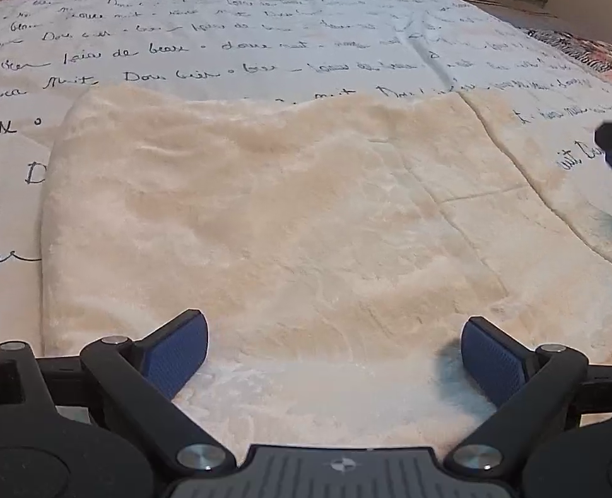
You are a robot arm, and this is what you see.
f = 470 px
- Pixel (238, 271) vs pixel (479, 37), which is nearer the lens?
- pixel (238, 271)
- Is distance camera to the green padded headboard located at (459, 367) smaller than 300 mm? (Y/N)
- not in frame
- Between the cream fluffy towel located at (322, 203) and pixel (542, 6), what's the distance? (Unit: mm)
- 2432 mm
